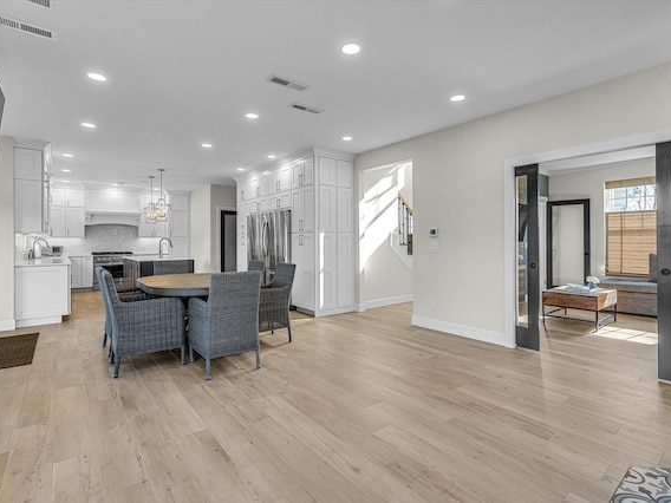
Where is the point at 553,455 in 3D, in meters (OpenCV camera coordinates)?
(1.22, 1.14, 2.04)

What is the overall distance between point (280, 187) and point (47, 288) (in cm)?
392

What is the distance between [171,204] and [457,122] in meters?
7.96

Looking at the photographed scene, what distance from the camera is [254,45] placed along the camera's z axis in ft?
9.08

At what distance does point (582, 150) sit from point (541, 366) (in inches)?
85.0

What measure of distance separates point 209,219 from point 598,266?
8455 mm

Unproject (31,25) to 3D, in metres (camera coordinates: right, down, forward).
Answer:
(-2.08, -1.55, 2.47)

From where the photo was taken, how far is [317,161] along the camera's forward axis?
19.0ft

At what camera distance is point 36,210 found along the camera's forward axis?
5.28m

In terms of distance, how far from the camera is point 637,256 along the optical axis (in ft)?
21.4

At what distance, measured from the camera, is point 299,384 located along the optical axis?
3091mm

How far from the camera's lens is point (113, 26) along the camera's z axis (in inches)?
98.4

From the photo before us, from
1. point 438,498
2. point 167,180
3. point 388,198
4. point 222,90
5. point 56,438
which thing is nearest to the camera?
point 438,498

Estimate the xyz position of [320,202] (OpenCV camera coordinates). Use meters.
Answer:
(-0.24, -0.80, 5.88)

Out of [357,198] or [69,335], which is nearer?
[69,335]

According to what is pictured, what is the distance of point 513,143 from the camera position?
13.5 feet

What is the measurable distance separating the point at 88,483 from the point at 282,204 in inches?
204

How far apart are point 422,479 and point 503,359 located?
7.49 feet

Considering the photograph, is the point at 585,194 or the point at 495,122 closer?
the point at 495,122

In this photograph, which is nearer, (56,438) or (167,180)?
(56,438)

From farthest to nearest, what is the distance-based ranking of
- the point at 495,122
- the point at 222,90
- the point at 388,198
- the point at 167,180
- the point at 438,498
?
the point at 167,180 > the point at 388,198 > the point at 495,122 > the point at 222,90 > the point at 438,498

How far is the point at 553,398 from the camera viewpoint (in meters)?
2.78

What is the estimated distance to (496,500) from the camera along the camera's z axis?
168 centimetres
